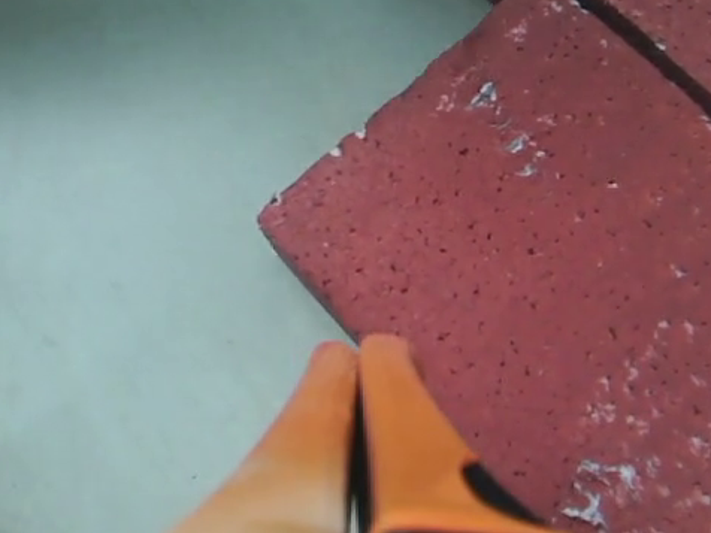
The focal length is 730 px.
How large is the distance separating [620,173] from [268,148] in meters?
0.121

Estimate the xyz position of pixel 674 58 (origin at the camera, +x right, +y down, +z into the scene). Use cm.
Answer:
(9.4, -6.1, 21.2)

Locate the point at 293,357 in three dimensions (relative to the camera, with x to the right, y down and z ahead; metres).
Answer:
(-0.020, 0.030, 0.246)

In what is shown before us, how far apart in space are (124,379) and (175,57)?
11.7cm

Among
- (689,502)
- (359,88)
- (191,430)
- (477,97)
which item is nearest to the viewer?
(689,502)

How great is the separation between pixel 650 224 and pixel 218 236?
5.47 inches

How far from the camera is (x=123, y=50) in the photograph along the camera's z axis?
0.890ft

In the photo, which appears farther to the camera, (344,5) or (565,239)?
(344,5)

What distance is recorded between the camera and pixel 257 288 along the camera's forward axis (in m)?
0.251

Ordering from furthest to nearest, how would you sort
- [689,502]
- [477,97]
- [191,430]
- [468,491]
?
[191,430], [477,97], [689,502], [468,491]

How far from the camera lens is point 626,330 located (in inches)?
7.76

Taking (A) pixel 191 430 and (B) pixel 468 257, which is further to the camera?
(A) pixel 191 430

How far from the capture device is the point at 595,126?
0.208 m

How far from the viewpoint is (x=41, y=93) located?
0.881 ft

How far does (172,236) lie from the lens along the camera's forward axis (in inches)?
10.06

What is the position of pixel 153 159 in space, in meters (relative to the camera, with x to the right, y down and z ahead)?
(-0.072, -0.038, 0.262)

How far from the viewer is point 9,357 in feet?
0.816

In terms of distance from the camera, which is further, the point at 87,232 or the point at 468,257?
the point at 87,232

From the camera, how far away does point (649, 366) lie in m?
0.195

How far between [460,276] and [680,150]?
73 millimetres

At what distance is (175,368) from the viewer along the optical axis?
246 millimetres

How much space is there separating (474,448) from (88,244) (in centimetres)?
14.8

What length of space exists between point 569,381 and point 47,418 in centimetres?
16.3
